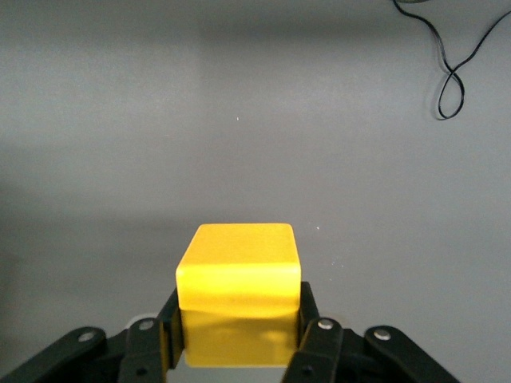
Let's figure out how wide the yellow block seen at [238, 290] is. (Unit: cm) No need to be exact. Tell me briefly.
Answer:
Maybe 5 cm.
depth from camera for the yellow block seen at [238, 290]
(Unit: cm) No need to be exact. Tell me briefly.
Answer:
13 cm or so.
